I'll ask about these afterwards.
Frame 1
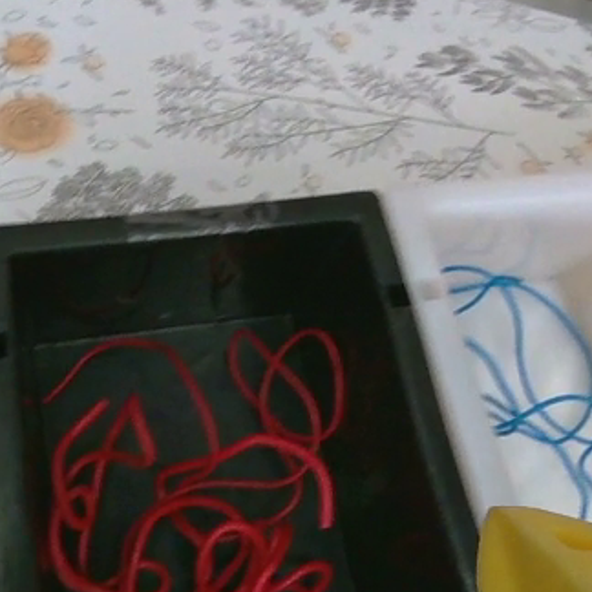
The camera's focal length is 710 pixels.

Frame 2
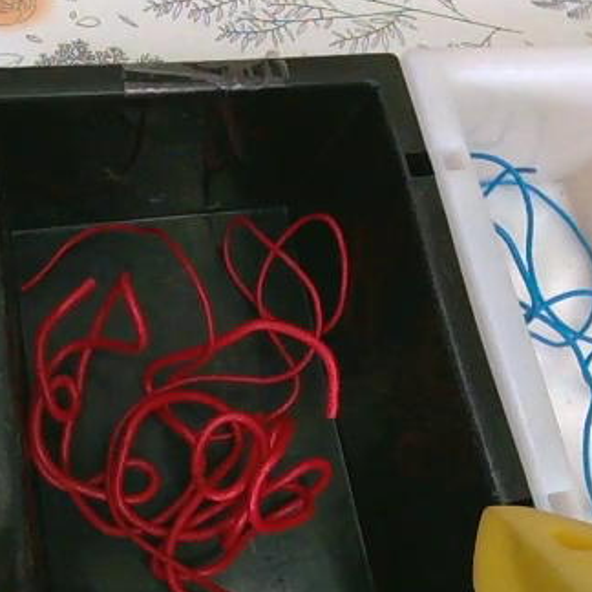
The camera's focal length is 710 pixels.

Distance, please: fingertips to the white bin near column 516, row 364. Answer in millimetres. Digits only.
107
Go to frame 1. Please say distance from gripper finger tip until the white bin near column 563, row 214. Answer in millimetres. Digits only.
191
